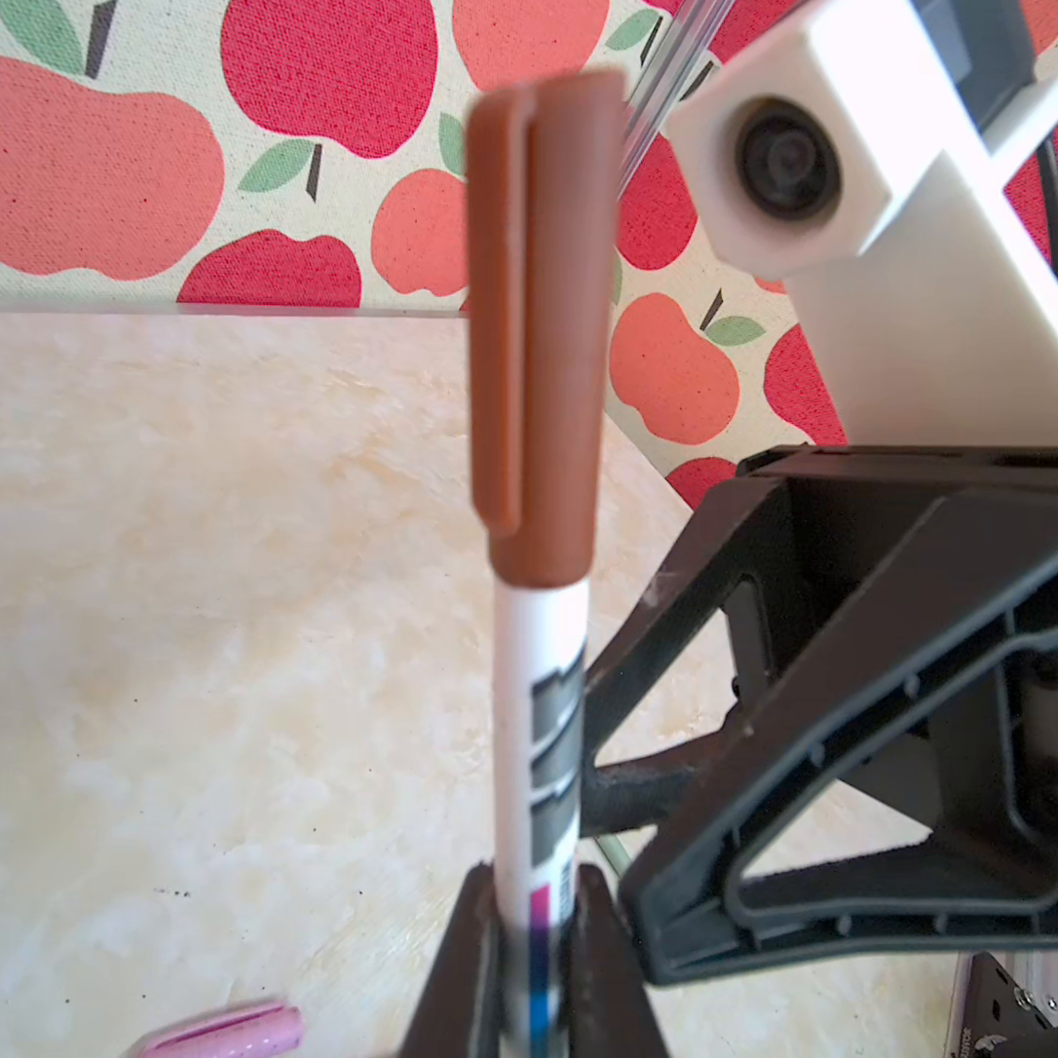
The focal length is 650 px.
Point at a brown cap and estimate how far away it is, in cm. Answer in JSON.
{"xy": [547, 130], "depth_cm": 5.0}
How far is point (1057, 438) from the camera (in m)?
0.12
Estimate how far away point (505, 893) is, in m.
0.08
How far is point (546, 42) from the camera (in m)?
0.62
